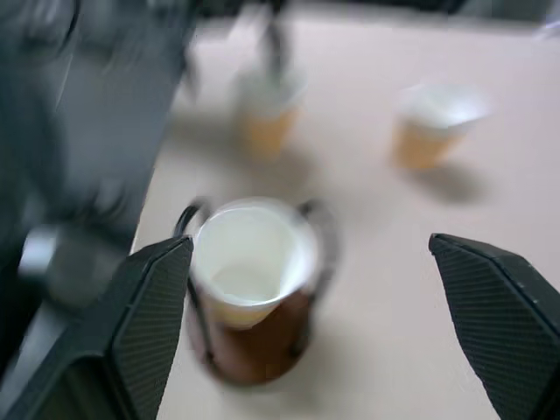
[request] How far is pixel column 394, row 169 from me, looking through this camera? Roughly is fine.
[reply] roughly 414 millimetres
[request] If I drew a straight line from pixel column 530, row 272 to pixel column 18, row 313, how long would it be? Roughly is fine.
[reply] roughly 475 millimetres
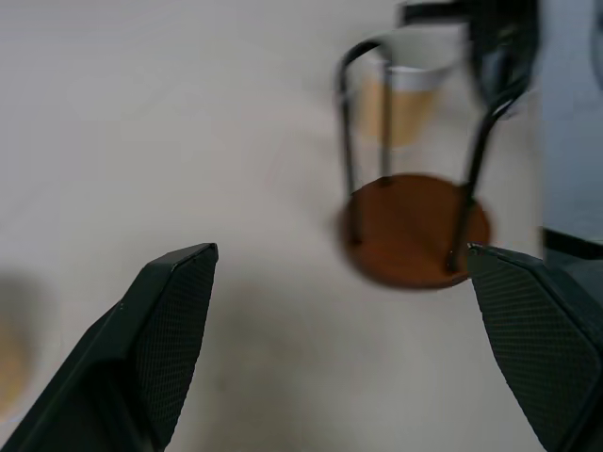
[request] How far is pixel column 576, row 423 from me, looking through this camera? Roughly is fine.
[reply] roughly 62 millimetres
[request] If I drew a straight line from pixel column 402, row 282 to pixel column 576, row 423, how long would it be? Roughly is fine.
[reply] roughly 186 millimetres
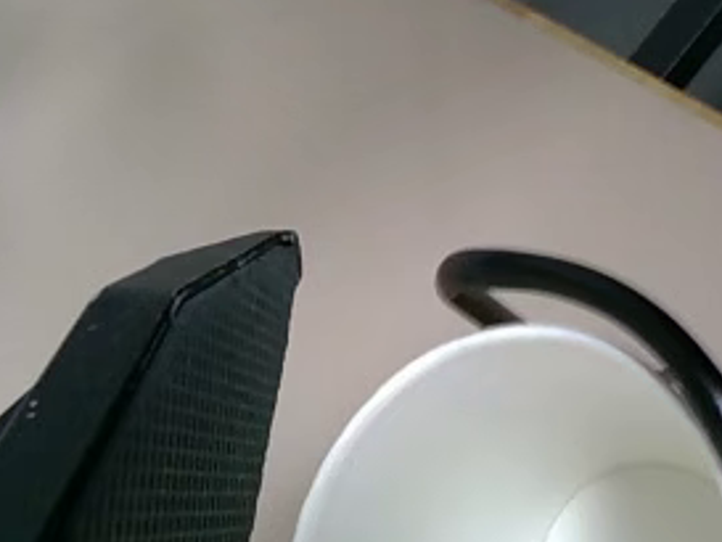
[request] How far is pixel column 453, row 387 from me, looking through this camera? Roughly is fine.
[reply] roughly 186 millimetres
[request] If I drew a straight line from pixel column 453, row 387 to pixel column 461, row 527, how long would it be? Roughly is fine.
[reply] roughly 36 millimetres
